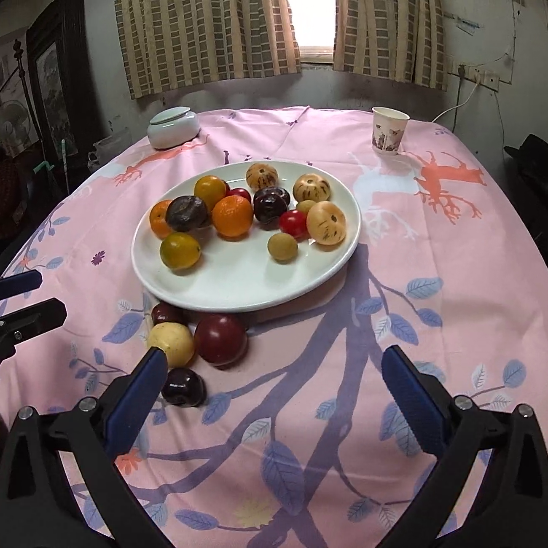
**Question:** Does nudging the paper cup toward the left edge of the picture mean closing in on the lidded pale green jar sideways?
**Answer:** Yes.

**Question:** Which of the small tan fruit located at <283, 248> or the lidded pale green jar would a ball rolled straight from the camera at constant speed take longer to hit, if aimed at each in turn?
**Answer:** The lidded pale green jar.

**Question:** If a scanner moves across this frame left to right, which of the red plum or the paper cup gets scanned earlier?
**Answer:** The red plum.

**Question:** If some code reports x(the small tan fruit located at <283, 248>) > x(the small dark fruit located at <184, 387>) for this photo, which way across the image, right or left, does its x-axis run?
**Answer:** Right.

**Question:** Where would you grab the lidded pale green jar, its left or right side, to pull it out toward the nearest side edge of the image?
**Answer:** Left.

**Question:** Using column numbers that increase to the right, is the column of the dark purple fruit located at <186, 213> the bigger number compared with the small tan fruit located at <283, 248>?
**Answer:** No.

